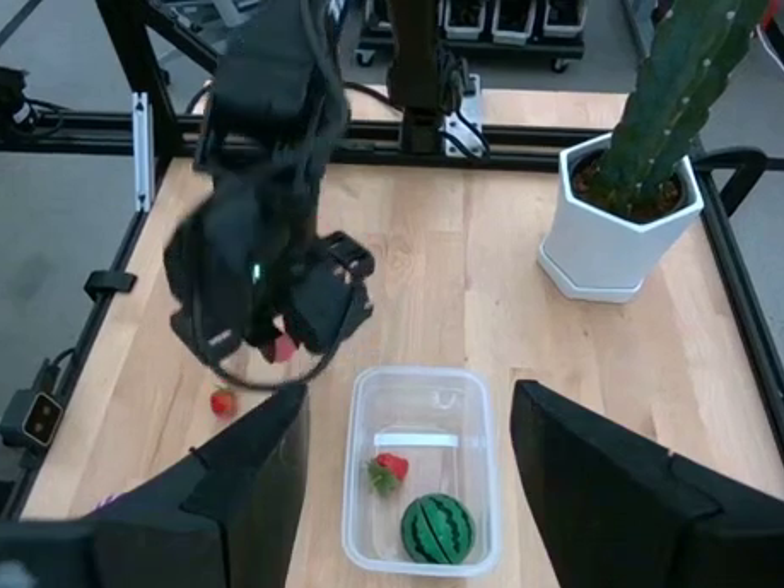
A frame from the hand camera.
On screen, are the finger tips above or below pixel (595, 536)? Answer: above
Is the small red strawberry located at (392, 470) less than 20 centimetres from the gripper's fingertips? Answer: no
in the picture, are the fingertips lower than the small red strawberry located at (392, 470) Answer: no
